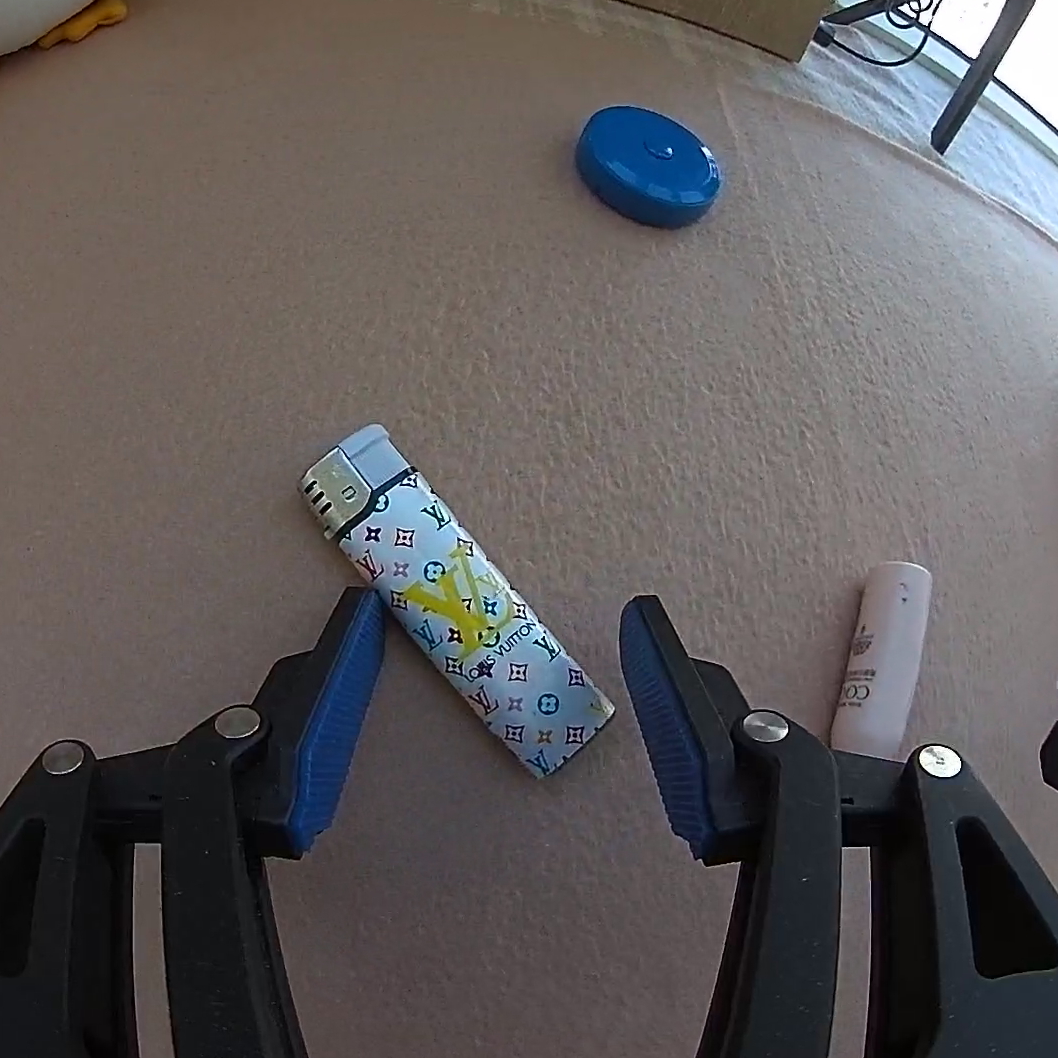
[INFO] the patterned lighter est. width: 2.2 centimetres
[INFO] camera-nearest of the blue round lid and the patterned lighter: The patterned lighter
